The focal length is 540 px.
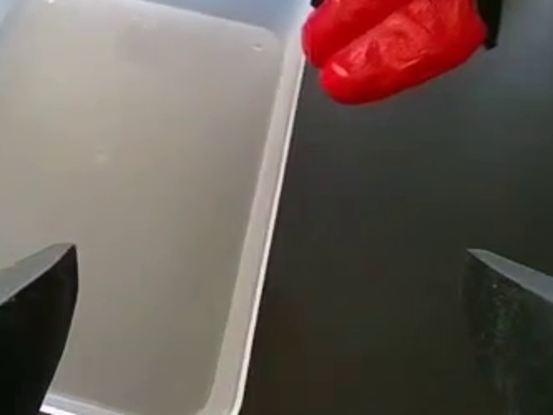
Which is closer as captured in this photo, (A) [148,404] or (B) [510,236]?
(A) [148,404]

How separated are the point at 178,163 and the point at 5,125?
0.10m

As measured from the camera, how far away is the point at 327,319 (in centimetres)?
26.1

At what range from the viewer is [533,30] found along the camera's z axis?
0.36 meters

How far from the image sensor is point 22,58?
28.6 cm

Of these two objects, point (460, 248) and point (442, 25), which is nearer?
point (442, 25)

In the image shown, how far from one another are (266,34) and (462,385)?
0.21 meters

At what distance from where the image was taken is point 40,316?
0.09 metres

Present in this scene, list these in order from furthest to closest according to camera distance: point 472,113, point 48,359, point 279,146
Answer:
1. point 472,113
2. point 279,146
3. point 48,359

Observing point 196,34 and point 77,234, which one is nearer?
point 77,234

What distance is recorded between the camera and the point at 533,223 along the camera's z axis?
301 mm

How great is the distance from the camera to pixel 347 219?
0.930ft

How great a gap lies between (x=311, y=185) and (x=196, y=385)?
11.7 centimetres

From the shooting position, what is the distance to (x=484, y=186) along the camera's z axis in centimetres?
30.6

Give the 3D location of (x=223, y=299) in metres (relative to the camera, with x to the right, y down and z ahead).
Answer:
(-0.025, 0.042, 0.247)

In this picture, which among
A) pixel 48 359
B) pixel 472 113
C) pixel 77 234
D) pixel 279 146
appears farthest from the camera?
pixel 472 113

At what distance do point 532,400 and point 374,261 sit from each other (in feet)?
0.61

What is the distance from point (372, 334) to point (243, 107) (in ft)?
0.44

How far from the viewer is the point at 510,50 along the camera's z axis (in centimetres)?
35.3

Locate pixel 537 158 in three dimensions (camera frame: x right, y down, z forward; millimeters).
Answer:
(144, -28, 321)

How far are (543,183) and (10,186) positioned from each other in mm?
284

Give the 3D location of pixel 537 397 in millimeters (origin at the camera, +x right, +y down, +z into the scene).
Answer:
(39, 29, 88)

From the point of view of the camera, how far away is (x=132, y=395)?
230 mm
